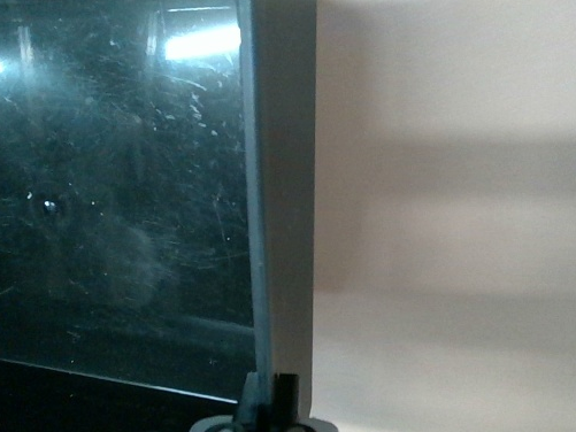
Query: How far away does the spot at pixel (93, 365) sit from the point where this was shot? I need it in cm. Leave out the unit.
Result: 25.1
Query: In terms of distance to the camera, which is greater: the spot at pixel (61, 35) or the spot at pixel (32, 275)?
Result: spot at pixel (32, 275)
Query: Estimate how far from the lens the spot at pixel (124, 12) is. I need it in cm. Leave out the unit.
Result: 20.0
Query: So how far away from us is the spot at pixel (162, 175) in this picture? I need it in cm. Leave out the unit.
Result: 21.6
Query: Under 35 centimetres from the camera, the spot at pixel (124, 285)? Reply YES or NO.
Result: YES
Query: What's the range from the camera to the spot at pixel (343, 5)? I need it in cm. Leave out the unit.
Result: 20.9
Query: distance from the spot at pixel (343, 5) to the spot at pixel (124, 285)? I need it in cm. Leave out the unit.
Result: 17.7
